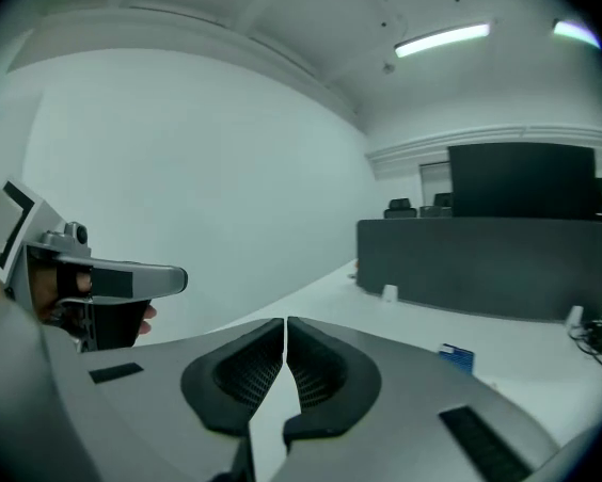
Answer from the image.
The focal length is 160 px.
The range from the camera to the spot at (272,207) is 1.32m.
The range from the camera to the spot at (405,322) is 0.36m.
The range from the camera to the spot at (420,157) is 2.43m.
The range from the camera to the spot at (158,122) is 0.65m.
The range from the camera to the spot at (311,135) is 1.65m.
The range from the camera to the spot at (184,230) is 0.85m.
The distance between the lens and the spot at (429,161) is 2.35m.
